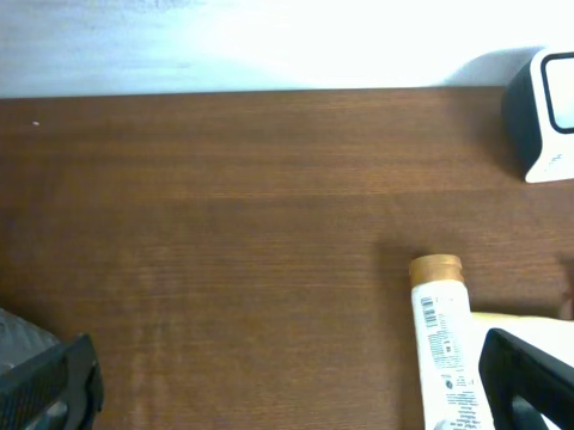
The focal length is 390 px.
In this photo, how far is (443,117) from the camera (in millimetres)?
476

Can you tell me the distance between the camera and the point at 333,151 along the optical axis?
1.500 ft

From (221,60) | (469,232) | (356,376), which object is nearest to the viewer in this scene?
(356,376)

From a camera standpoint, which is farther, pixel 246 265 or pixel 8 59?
pixel 8 59

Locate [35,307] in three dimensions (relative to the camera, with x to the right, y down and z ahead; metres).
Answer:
(-0.248, 0.091, 0.382)

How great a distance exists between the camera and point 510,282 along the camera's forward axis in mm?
393

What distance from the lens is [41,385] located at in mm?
77

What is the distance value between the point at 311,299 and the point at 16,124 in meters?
0.413

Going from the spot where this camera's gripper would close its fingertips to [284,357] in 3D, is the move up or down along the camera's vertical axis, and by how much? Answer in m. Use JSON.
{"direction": "down", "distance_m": 0.100}

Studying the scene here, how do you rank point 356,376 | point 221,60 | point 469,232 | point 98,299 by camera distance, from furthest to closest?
point 221,60 > point 469,232 > point 98,299 > point 356,376

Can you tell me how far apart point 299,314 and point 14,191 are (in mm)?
345

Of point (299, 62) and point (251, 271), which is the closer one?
point (251, 271)

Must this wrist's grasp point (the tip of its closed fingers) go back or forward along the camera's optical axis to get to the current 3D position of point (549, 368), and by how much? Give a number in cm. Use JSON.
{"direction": "back", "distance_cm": 2.3}

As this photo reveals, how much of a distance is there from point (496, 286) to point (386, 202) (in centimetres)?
14.1

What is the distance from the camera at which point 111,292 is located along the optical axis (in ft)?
1.278

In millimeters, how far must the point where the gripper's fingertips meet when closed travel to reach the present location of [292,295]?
297

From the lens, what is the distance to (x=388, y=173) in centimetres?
44.4

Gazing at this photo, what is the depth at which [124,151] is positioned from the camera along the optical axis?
0.457m

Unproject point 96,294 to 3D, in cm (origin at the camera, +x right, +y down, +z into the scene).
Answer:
(-19.1, 7.9, 38.8)

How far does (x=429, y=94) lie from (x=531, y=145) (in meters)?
0.138

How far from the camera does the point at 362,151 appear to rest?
45.7 centimetres

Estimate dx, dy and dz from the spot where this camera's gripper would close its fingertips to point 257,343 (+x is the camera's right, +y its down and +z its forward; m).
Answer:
(-0.028, 0.088, 0.275)

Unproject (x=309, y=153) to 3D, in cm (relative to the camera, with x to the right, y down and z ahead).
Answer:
(2.6, -7.2, 45.6)

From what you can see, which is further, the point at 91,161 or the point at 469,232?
the point at 91,161

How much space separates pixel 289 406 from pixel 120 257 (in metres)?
0.225

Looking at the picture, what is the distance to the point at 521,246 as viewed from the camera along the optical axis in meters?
0.409

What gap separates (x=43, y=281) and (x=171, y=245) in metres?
0.131
